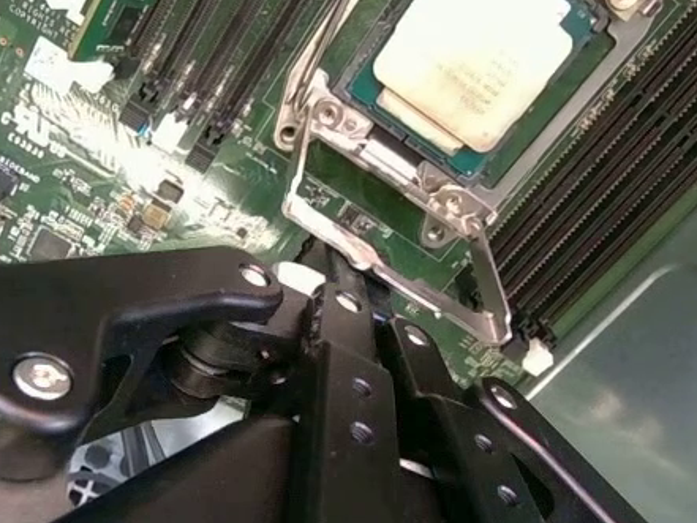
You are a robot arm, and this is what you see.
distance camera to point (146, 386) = 0.10 m
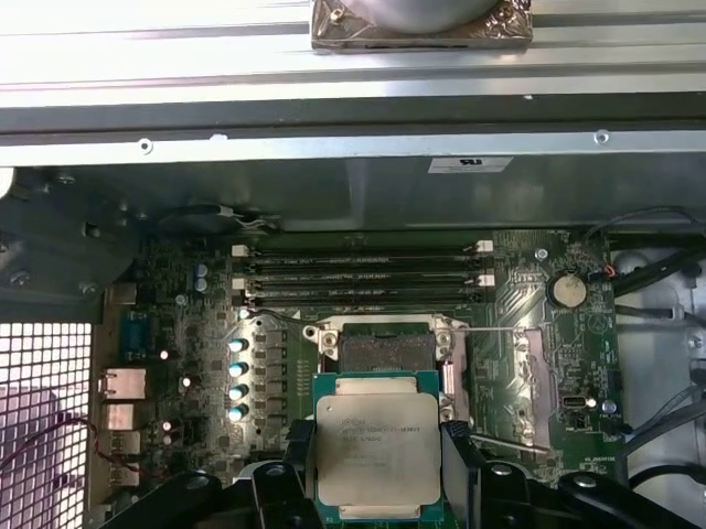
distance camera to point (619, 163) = 0.17 m
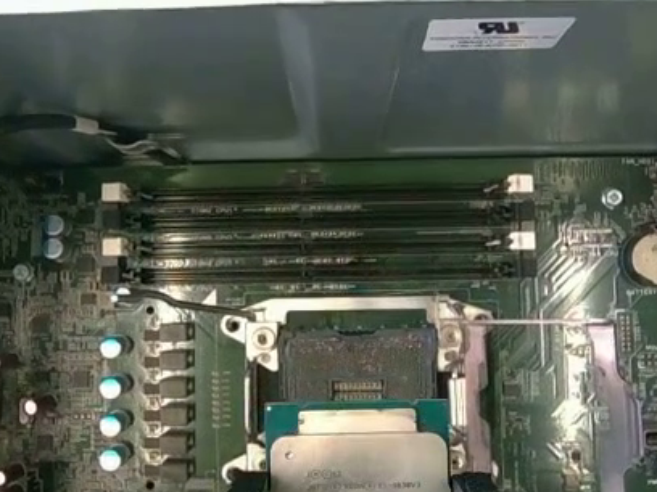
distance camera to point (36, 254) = 0.25 m
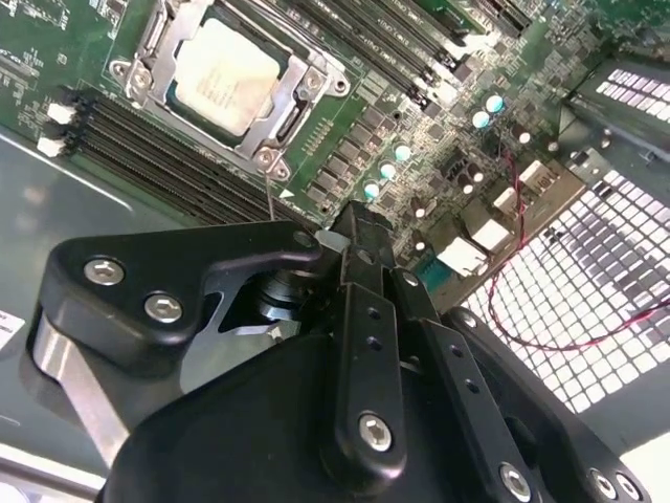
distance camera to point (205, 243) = 0.09 m
